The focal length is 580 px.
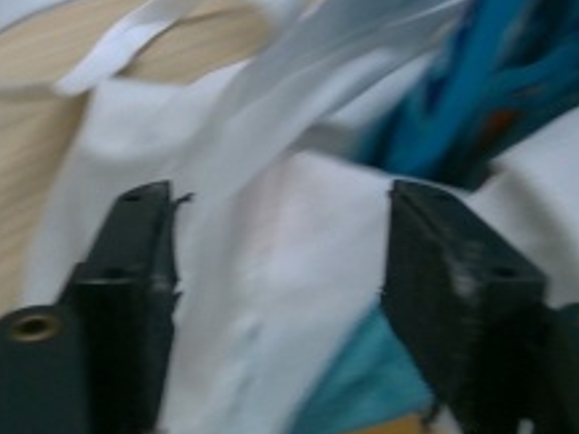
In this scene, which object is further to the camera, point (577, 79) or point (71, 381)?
point (577, 79)

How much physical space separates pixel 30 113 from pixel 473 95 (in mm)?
197

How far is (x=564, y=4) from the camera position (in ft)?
0.50

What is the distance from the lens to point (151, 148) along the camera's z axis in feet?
0.78

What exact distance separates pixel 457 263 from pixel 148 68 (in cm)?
25.7

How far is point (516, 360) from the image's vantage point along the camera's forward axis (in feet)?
0.25

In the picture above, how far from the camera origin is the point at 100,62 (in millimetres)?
285

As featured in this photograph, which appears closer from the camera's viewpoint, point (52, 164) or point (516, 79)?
point (516, 79)

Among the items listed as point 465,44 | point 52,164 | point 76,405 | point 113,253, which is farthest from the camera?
point 52,164

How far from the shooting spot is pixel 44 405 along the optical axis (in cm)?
5.4

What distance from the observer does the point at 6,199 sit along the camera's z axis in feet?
0.75

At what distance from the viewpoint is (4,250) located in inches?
8.44

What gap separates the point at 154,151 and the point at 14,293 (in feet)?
0.25

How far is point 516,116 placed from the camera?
0.581 ft

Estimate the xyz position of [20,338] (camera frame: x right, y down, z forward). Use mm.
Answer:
(-30, 14, 64)

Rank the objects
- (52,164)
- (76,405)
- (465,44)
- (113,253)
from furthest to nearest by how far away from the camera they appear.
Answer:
(52,164) → (465,44) → (113,253) → (76,405)

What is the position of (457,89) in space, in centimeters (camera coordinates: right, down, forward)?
(4.7, -3.6, 16.8)

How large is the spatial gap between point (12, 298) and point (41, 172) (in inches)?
2.45

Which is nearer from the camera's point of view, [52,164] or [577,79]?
[577,79]

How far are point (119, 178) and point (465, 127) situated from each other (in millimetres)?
132

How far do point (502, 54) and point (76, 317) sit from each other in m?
0.14

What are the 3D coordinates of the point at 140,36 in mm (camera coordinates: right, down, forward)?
(-82, -99, 307)

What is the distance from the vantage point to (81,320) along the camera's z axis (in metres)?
0.07
